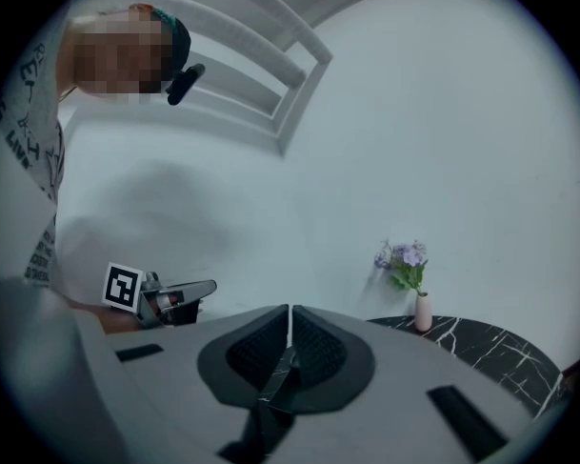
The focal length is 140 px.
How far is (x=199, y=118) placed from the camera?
1.475 feet

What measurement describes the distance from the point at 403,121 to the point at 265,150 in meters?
0.64

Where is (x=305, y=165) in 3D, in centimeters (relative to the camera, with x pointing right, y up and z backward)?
(7.5, 33.3, -67.6)

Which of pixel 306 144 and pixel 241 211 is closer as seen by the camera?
pixel 241 211

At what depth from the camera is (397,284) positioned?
367mm

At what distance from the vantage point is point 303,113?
65.0 cm

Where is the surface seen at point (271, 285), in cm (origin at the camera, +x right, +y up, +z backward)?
(-6.9, -20.2, -52.3)

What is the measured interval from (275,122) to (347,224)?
78.0 cm

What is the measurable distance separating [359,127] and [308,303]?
806mm

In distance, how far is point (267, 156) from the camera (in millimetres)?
685

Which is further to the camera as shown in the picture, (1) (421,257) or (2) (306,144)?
(2) (306,144)

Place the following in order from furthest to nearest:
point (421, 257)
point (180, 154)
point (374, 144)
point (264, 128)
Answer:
point (264, 128)
point (374, 144)
point (180, 154)
point (421, 257)

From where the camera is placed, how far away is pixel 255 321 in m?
0.07

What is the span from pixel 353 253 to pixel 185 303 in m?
0.56

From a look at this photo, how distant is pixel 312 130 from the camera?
24.61 inches

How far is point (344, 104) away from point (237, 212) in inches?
26.35

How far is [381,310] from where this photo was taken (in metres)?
0.48

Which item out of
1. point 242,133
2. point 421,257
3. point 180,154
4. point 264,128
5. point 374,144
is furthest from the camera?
point 264,128

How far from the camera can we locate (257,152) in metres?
0.64

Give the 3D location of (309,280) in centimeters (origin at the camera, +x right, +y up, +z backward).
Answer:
(9.2, -23.6, -67.2)

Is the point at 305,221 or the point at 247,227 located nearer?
the point at 247,227

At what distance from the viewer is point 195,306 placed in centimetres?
22.4

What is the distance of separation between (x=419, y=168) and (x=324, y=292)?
64.6 cm
